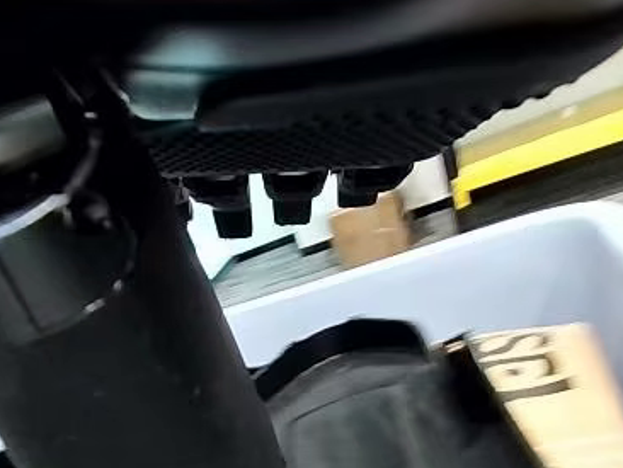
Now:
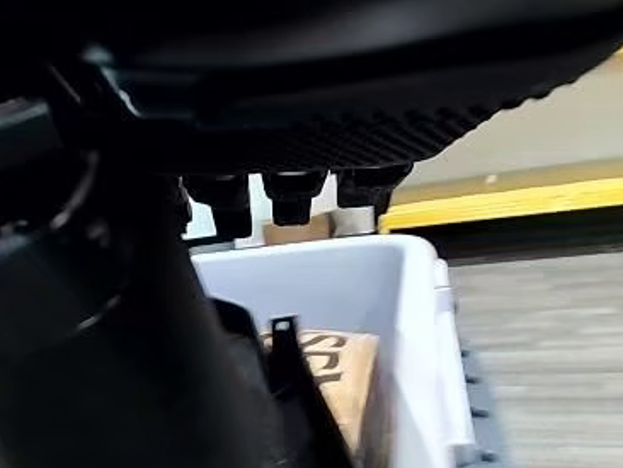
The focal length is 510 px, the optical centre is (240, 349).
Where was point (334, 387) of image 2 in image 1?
[583, 395]
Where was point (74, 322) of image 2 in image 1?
on the gripper
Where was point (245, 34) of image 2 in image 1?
on the gripper
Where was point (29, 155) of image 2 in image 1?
on the gripper
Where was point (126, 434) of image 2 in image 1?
on the gripper
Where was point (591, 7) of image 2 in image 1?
on the gripper
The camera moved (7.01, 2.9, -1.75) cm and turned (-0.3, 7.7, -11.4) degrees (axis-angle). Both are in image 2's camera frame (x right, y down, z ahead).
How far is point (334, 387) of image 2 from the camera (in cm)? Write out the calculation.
Match in image 1: (583, 395)
Lens distortion: small
Without the rotation = (583, 395) rotated by (0.3, -7.7, 11.4) degrees = (477, 444)
Shift in x = 477 − 334 = 143 px
Pixels from centre = 477 − 240 = 237 px
Depth = (focal length × move right − pixels from centre × move ahead) ÷ shift = (510 × 7.01 − 237 × (-1.75)) ÷ 143 = (3575.1 − (-414.75)) ÷ 143 = 3989.85 ÷ 143 = 27.9 cm
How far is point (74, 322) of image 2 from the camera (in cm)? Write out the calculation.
Match in image 1: it moves with the camera, so can't triangulate
Depth ≈ 5.2 cm
